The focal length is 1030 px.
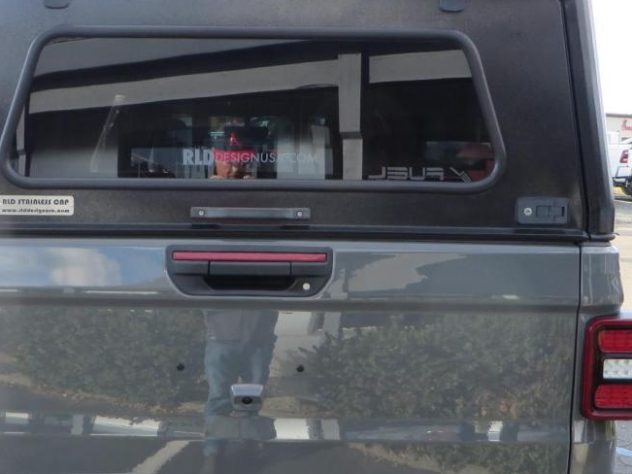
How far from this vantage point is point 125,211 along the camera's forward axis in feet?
8.82

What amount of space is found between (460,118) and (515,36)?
0.26 m

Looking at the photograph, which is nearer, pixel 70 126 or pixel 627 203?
pixel 70 126

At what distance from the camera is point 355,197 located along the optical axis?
274 cm

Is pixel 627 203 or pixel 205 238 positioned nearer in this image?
pixel 205 238

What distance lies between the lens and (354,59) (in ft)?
9.30

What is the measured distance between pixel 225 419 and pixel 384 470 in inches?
17.7

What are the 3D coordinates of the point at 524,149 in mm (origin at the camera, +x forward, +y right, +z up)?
(2812, 547, 229)

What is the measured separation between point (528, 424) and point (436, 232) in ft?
1.86

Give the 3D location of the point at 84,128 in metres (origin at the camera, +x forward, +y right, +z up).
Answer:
(2.77, -0.63, 0.30)

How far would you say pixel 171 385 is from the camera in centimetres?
266

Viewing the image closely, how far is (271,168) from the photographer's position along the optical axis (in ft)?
9.21

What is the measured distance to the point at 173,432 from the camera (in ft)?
8.73

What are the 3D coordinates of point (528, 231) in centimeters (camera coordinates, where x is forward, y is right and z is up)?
(277, 55, 1)

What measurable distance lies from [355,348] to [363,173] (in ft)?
1.55

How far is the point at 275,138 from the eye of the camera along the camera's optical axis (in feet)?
9.24

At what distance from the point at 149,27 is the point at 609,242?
1371mm

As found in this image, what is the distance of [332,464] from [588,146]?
109 cm

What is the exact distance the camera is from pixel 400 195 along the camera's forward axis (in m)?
2.75

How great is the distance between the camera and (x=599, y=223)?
9.17ft
